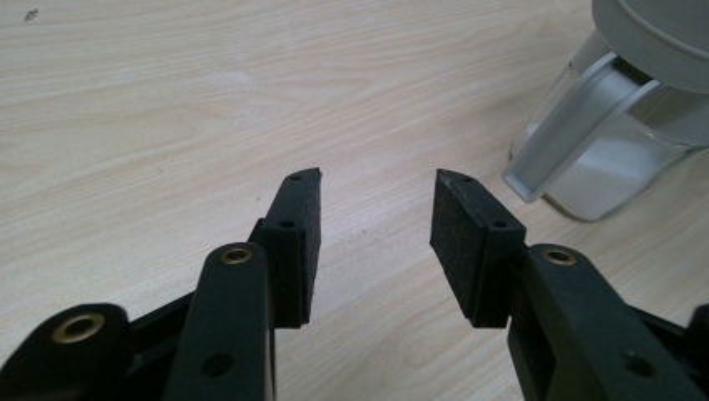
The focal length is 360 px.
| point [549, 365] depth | 6.6 cm |
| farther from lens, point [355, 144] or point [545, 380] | point [355, 144] |
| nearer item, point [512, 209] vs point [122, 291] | point [122, 291] |
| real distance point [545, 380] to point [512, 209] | 16.2 cm |
